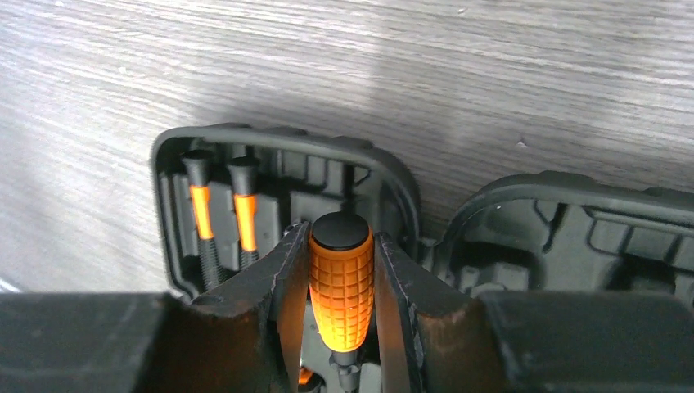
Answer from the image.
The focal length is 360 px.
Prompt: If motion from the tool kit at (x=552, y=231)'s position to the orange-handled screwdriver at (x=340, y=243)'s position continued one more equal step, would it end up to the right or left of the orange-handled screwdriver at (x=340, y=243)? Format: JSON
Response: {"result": "left"}

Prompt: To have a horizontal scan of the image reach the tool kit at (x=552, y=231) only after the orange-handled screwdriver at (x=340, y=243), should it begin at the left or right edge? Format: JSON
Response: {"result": "left"}

